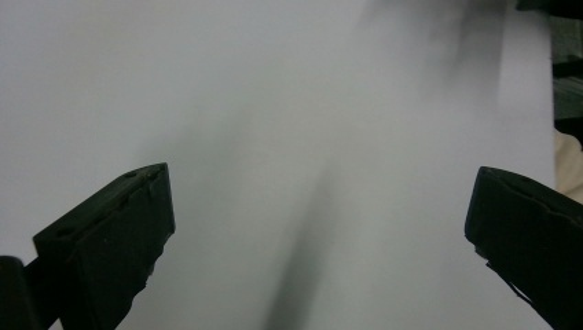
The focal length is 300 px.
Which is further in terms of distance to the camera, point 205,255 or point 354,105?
point 354,105

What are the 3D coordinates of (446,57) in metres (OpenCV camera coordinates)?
(0.137, -0.094, 0.260)

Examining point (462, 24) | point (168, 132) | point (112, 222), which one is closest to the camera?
point (112, 222)

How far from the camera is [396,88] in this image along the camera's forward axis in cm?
23.8

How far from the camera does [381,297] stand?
0.559 feet

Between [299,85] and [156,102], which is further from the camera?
[299,85]

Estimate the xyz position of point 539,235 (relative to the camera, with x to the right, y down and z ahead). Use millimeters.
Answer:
(56, 16, 66)

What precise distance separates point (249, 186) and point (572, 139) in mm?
324

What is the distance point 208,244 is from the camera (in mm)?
172

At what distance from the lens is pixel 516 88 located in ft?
0.83

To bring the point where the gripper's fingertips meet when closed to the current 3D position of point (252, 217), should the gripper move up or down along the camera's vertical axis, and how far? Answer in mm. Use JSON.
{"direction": "down", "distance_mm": 26}

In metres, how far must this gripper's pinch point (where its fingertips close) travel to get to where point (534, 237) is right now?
0.06

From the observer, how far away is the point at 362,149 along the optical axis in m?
0.21

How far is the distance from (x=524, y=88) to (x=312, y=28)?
190 millimetres

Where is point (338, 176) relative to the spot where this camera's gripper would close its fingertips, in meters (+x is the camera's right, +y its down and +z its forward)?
(0.022, 0.002, 0.087)

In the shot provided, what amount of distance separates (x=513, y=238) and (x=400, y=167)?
0.14 meters

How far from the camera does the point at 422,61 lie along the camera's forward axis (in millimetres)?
254

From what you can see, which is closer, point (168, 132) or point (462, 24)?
point (168, 132)

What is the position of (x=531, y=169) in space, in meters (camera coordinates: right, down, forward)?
(0.180, 0.004, 0.220)

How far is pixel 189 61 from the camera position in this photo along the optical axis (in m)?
0.23

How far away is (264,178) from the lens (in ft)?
0.63

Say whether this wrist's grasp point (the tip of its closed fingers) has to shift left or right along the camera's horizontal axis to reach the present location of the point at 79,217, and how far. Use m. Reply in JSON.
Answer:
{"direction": "left", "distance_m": 0.055}

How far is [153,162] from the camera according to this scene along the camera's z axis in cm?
18.8

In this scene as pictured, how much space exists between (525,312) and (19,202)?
0.30m

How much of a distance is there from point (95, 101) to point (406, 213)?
222 millimetres

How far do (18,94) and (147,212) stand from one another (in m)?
0.20

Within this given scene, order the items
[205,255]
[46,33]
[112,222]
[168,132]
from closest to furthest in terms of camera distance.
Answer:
[112,222]
[205,255]
[168,132]
[46,33]
